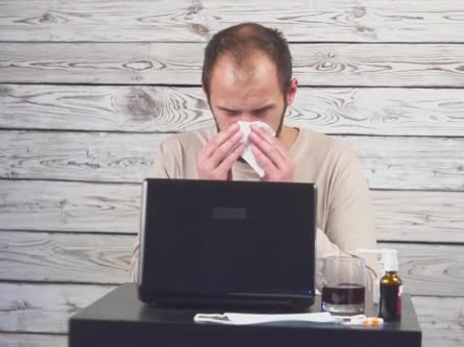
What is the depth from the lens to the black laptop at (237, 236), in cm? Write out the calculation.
Opposite edges: (139, 244), (315, 244)
True size across the view: about 32.5 cm
Size in pixels = 315 - 139 = 176 px
Focal length: about 1540 px
Distance from the camera = focal length * true size / size in pixels = 1540 * 32.5 / 176 = 284.4 cm
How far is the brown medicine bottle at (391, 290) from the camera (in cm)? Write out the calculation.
Opposite edges: (391, 249), (390, 322)
True size across the view: about 13.6 cm
Size in pixels = sqrt((391 - 390)^2 + (322 - 249)^2) = 73 px
Distance from the camera = focal length * true size / size in pixels = 1540 * 13.6 / 73 = 286.9 cm
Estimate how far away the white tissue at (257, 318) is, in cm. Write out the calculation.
Opposite edges: (193, 318), (336, 319)
True size across the view: about 25.7 cm
Size in pixels = sqrt((336 - 193)^2 + (319 - 318)^2) = 143 px
Distance from the camera = focal length * true size / size in pixels = 1540 * 25.7 / 143 = 276.8 cm
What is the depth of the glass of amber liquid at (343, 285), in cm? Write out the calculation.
Opposite edges: (343, 256), (343, 315)
True size across the view: about 11.2 cm
Size in pixels = 315 - 256 = 59 px
Distance from the camera = focal length * true size / size in pixels = 1540 * 11.2 / 59 = 292.3 cm
